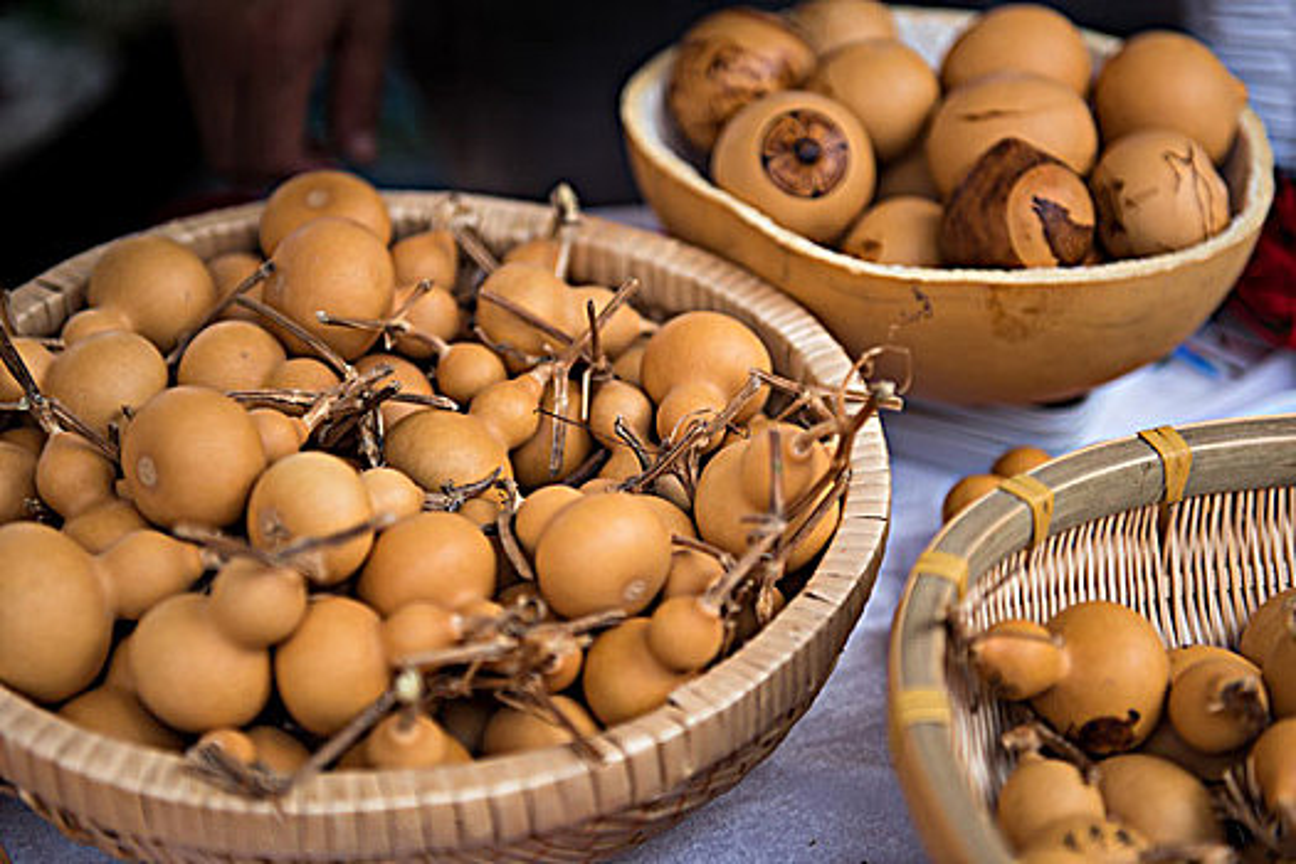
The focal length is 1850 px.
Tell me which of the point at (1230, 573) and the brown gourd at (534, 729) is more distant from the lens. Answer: Of the point at (1230, 573) and the brown gourd at (534, 729), the one farther from the camera is the point at (1230, 573).
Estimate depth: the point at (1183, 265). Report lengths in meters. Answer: The image puts the point at (1183, 265) at a depth of 0.976m.
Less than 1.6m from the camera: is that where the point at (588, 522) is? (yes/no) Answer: yes
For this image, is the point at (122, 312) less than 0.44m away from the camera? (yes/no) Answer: no
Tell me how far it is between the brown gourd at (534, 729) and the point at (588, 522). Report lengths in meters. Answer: The actual distance between the brown gourd at (534, 729) and the point at (588, 522) is close to 0.089m.
